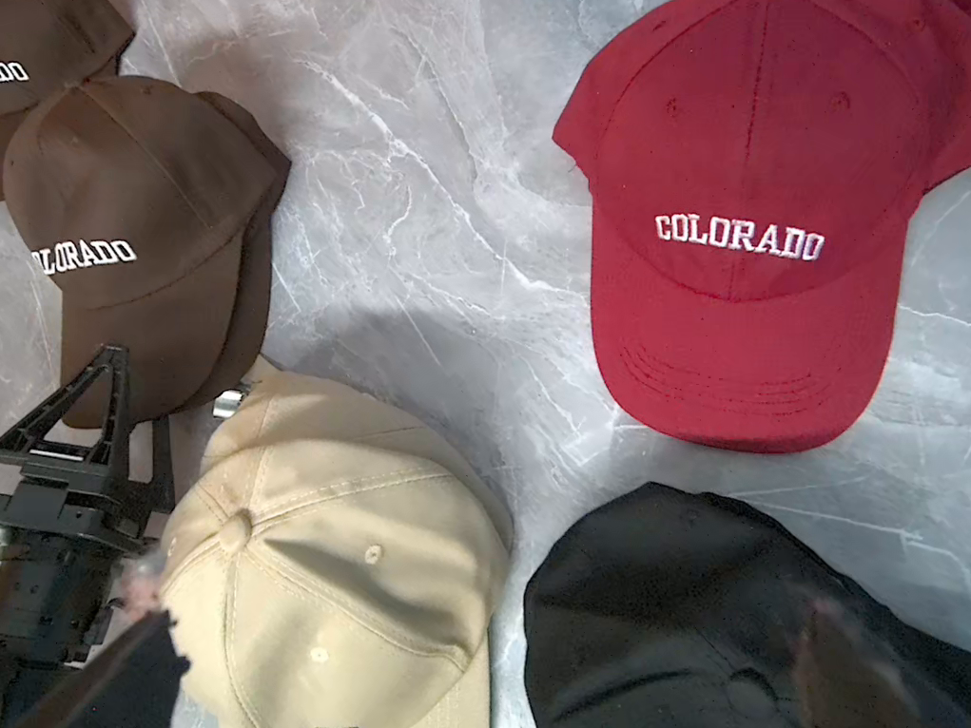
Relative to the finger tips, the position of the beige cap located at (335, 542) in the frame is higher.
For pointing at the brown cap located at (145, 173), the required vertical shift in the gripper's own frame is down.
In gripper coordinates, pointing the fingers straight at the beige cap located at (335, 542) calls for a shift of 0.075 metres to the left and 0.149 metres down.
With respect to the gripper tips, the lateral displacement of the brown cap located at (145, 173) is 0.236 metres to the left.
